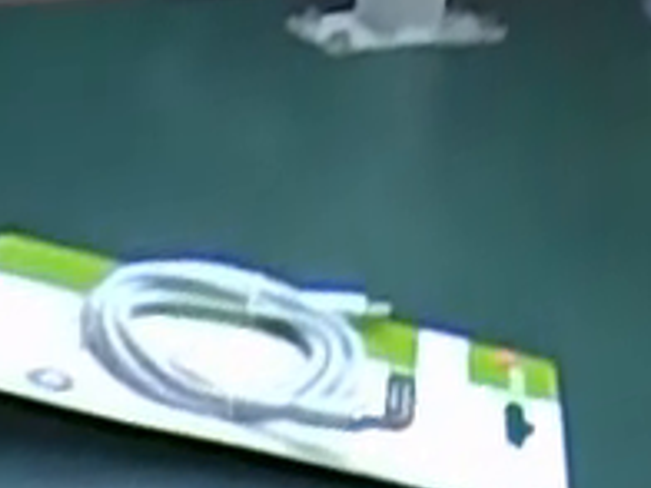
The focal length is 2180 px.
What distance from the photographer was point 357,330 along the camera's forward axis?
646 millimetres

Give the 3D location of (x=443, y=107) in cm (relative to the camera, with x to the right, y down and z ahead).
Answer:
(4.7, -5.4, 85.9)

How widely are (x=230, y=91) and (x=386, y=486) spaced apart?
0.307 metres

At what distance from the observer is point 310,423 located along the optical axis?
0.593m

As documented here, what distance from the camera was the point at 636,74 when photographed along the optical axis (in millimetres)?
882

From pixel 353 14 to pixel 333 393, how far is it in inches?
14.78

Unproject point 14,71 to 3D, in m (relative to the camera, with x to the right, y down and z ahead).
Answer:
(-0.120, -0.067, 0.850)

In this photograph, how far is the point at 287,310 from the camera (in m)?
0.652

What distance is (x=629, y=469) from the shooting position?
2.089ft

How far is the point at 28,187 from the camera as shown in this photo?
2.696 ft

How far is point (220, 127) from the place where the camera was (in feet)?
2.721

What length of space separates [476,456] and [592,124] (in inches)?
10.35

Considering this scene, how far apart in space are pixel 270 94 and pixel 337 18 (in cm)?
9.7

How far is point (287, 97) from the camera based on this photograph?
0.868 metres

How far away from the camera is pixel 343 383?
61.7 cm

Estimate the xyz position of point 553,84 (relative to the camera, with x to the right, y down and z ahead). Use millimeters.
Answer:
(90, -63, 859)

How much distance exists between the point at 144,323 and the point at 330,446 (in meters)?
0.079

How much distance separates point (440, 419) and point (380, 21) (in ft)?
1.247
